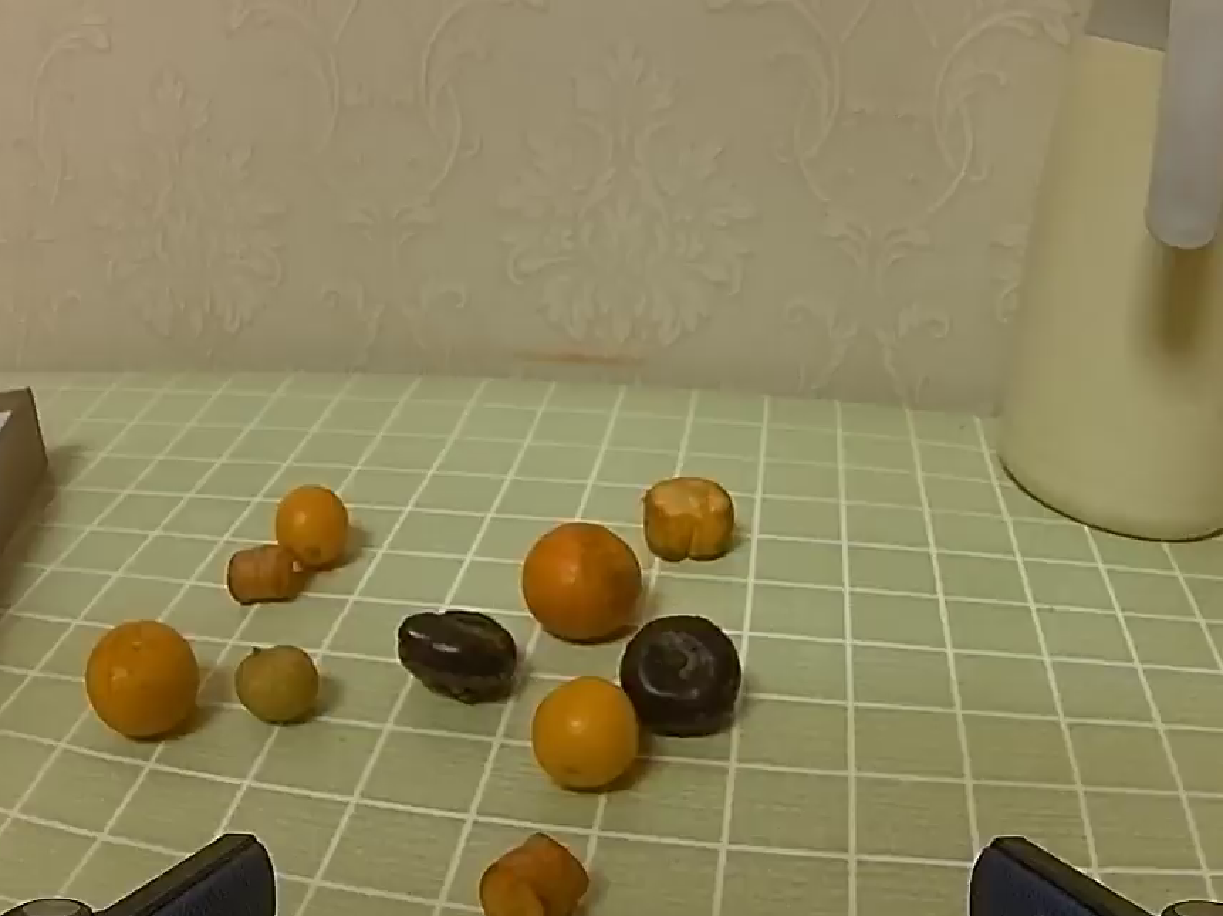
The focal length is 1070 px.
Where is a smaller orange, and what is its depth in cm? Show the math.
Location: (583, 726)
Edge pixels: (585, 676), (585, 790)
Size in the image = 790 - 676 = 114 px
True size ≈ 3.5 cm
Distance = focal length × true size / size in the image = 1070 × 3.5 / 114 = 32.9 cm
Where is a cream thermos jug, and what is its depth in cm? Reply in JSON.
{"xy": [1166, 233], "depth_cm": 33.4}
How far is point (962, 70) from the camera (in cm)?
47.5
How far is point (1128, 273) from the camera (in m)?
0.390
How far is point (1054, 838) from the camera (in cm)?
30.7
